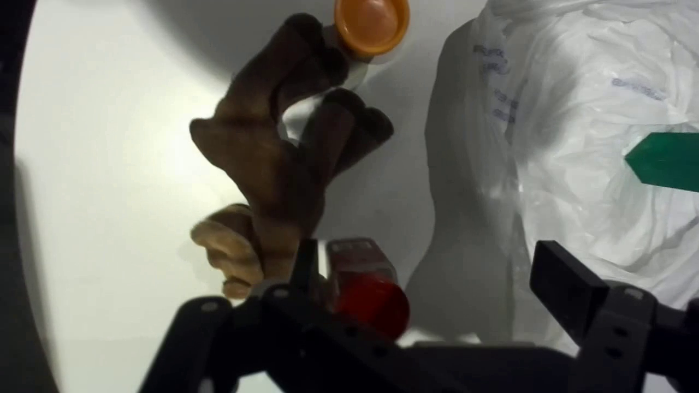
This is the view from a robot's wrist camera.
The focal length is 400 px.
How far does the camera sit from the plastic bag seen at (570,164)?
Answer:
around 35.2 cm
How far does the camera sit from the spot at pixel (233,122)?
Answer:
around 26.4 cm
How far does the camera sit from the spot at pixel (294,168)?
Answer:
around 26.9 cm
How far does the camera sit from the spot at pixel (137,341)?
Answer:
around 33.1 cm
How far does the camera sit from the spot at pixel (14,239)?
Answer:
around 31.7 cm
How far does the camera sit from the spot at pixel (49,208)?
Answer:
around 30.7 cm
